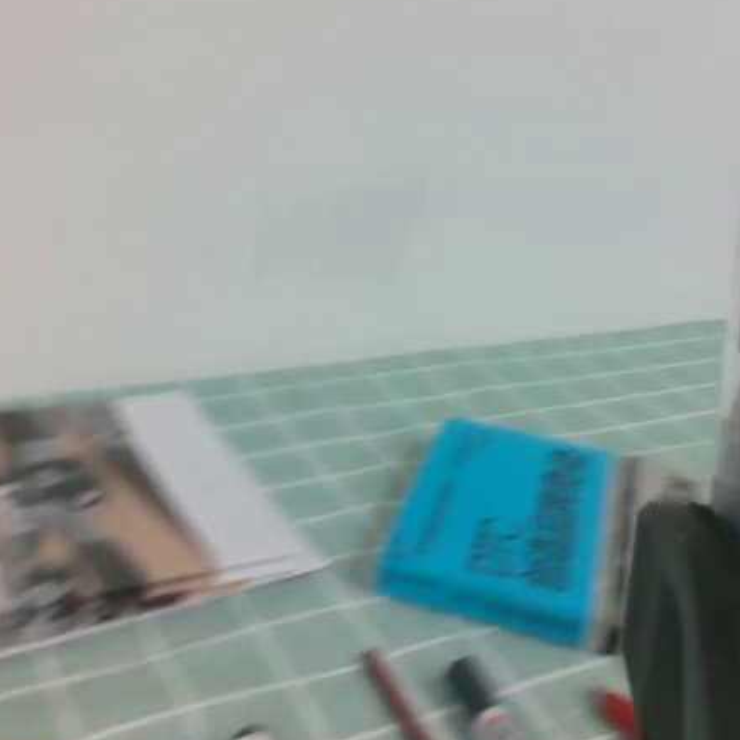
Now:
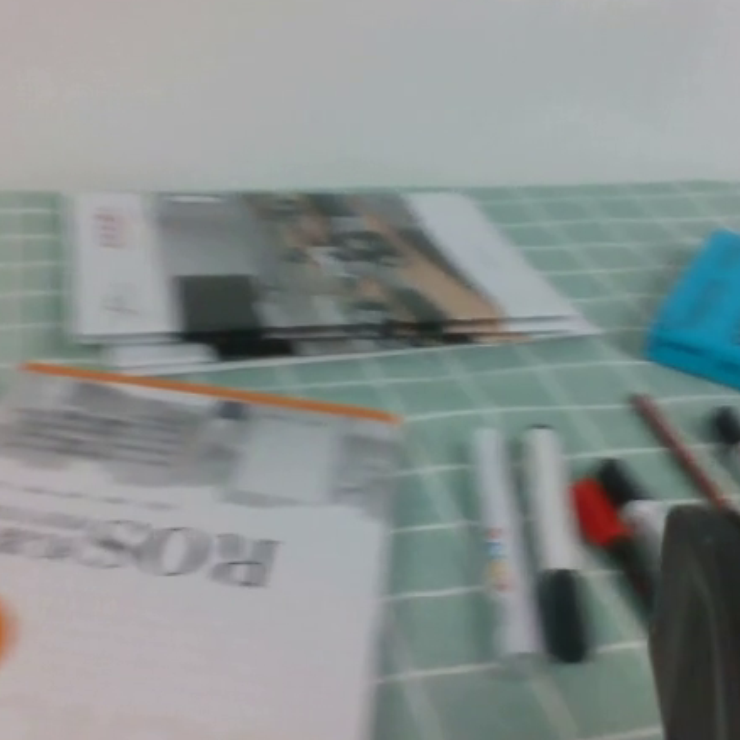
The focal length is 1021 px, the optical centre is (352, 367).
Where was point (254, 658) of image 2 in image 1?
out of view
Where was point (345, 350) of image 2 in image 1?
[16, 639]
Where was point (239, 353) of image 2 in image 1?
out of view
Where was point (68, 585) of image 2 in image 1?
out of view
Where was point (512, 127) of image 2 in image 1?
[229, 316]
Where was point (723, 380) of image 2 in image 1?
[461, 614]
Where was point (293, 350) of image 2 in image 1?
out of view
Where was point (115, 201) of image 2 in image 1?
out of view
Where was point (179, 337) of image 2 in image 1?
out of view
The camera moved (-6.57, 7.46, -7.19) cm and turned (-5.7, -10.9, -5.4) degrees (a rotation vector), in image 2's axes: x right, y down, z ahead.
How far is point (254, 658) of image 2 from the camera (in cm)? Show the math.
Same point in image 1: out of view, so can't triangulate
Depth ≈ 36.3 cm
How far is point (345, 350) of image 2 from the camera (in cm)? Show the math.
Same point in image 1: (16, 639)
Lens distortion: small
Corrected for the turn = (16, 639) rotated by (5.7, 10.9, 5.4) degrees = (207, 501)
Disparity in y = 501 − 350 = 151 px
Pixels from centre = 501 − 367 = 134 px
Depth = (focal length × move down − pixels from centre × move ahead) ÷ disparity = (1021 × 7.46 − 134 × (-7.19)) ÷ 151 = (7616.66 − (-963.46)) ÷ 151 = 8580.12 ÷ 151 = 56.8 cm
